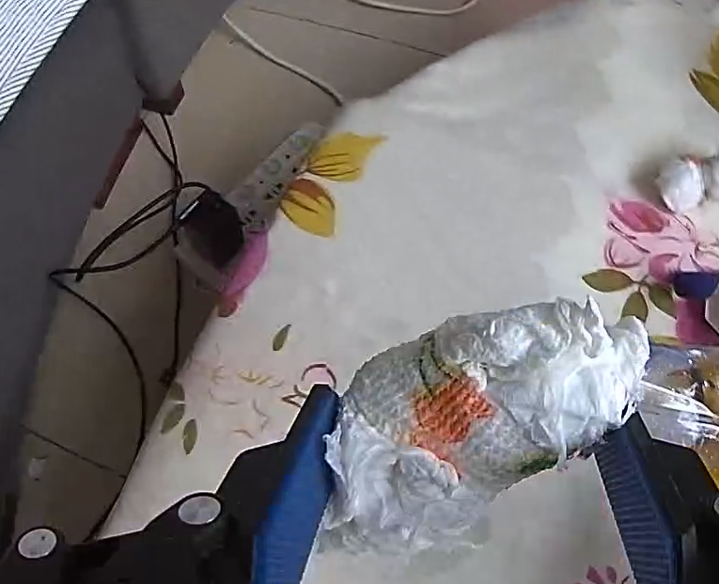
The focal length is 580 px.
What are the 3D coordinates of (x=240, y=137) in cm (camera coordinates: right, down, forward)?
(-14.1, -17.3, 64.0)

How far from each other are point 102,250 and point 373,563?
0.45 m

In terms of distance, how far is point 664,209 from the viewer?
335 mm

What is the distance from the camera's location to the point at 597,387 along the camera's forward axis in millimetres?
92

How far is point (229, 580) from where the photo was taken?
0.07 m

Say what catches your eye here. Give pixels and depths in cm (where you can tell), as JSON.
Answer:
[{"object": "floral table", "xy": [480, 160], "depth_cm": 33.5}, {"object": "power strip", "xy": [273, 179]}, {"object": "small white paper ball", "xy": [693, 179], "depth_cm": 31.7}]

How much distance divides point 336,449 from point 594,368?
4.9 cm

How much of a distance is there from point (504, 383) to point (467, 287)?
0.21 meters

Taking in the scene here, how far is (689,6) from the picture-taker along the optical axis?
40.3 centimetres

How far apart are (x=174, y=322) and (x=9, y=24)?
0.32 metres

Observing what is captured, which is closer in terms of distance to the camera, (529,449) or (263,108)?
(529,449)

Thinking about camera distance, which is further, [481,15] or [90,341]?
[481,15]

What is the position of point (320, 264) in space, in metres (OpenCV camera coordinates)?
(-0.021, -0.014, 0.300)

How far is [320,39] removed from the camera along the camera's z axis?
70.8cm

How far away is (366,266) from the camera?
302mm

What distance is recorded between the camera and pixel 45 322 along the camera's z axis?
49.8 centimetres

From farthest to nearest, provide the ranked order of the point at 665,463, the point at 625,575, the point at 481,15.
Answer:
the point at 481,15
the point at 625,575
the point at 665,463

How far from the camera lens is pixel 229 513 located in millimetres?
80
